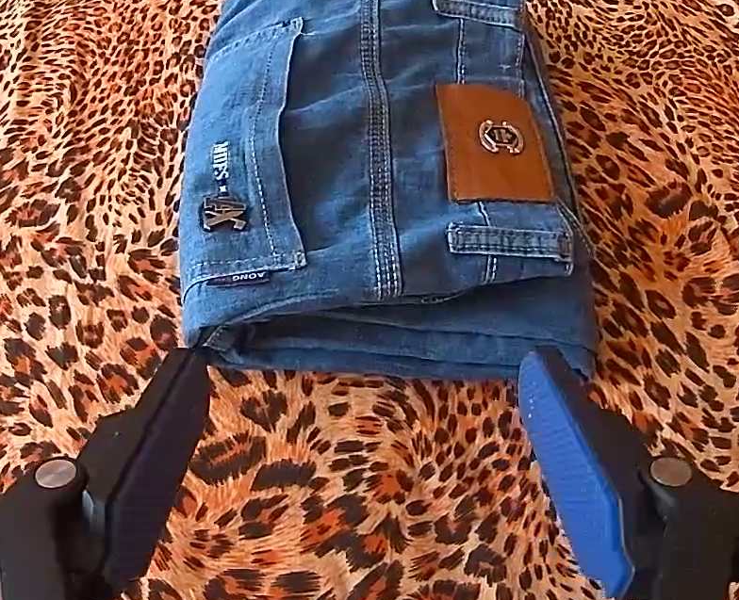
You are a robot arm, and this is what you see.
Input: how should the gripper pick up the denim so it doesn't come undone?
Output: pinch all the layers together firmly and lift slowly, keeping it level so the folds stay in place.
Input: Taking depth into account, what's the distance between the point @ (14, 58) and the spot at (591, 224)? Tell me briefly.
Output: Straight line: 0.402 m.
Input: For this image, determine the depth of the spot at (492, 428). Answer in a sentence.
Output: It's about 0.256 m away.
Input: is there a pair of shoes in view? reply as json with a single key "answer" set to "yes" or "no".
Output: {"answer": "no"}
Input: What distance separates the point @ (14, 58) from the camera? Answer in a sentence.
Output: Its depth is about 0.335 m.
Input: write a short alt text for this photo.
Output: a folded pair of blue jeans lies on leopard-print fabric in front of a gripper's two open fingers.
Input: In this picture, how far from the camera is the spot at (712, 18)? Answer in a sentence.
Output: It's roughly 0.387 m from the lens.
